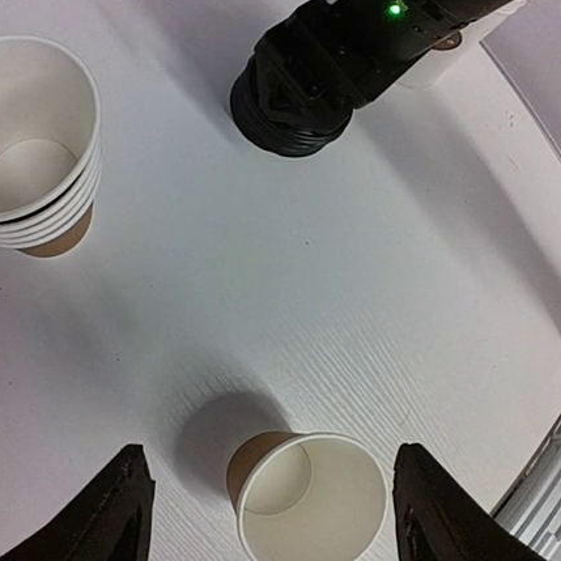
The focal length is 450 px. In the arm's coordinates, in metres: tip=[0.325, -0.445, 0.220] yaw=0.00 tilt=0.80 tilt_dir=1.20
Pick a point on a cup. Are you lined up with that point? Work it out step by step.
Cup: at (307, 494)
Spot straight below the gripper: (168, 402)
Offset right in the picture ≈ 0.100 m
Offset up in the picture ≈ -0.072 m
Picture right, in the arm's axes = (cos(yaw), sin(yaw)) = (cos(0.00), sin(0.00)) = (1.000, 0.000)
Picture up, in the arm's axes = (-sin(yaw), cos(yaw)) = (0.000, 1.000)
Move = offset right * picture right + offset up * picture up = 0.100 * (1.000, 0.000) + (-0.072) * (0.000, 1.000) = (0.100, -0.072) m
Target = tip + move = (0.325, -0.445) + (0.100, -0.072) = (0.425, -0.517) m
Distance to move = sqrt(0.100^2 + (-0.072)^2) = 0.123 m
Lined up (within 0.02 m)? 0.123 >= 0.02, so no
